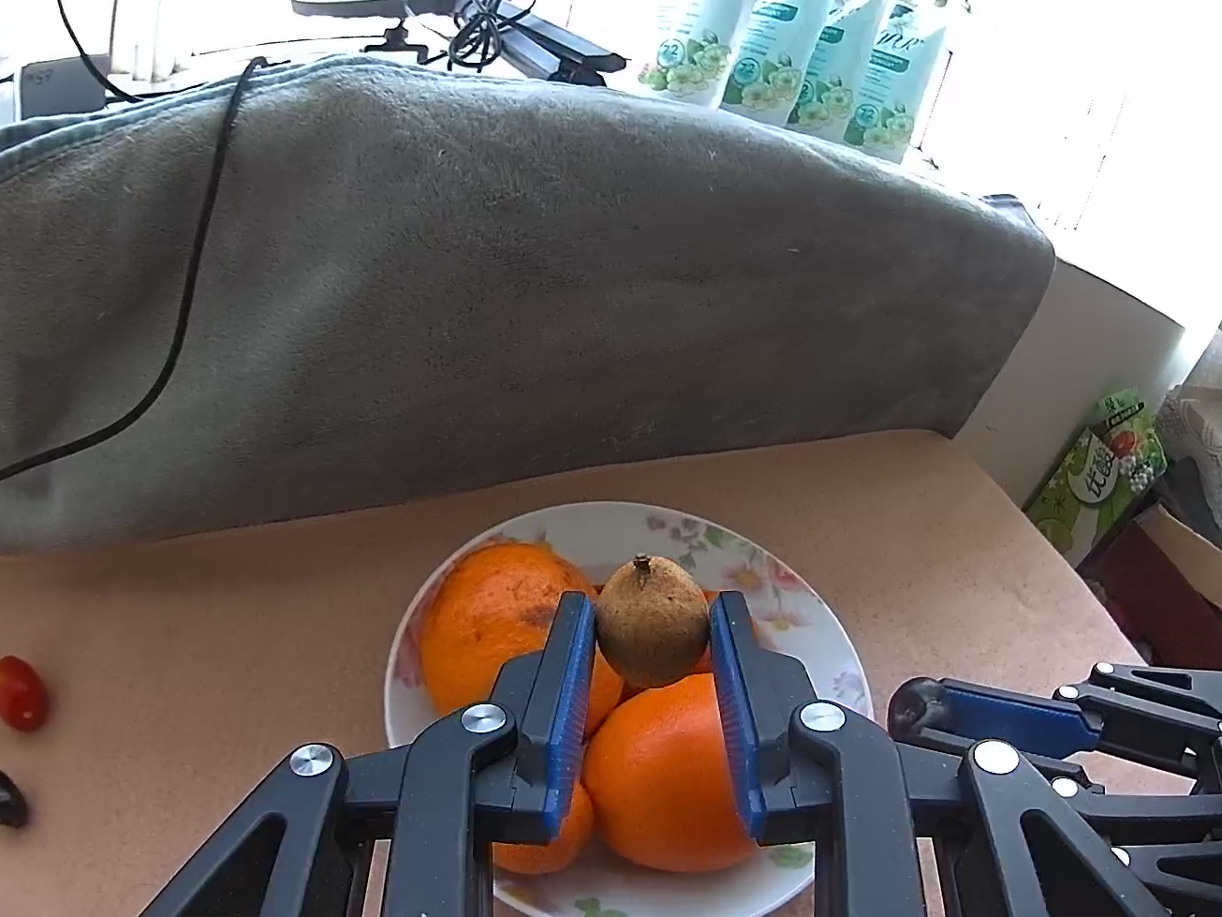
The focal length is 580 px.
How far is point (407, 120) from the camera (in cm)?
14.9
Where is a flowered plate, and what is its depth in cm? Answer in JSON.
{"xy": [609, 896], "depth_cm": 13.7}
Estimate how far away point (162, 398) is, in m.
0.152
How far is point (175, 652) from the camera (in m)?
0.166
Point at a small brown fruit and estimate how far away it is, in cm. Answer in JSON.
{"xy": [651, 609], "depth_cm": 11.5}
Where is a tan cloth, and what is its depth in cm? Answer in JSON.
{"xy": [187, 659], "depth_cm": 16.6}
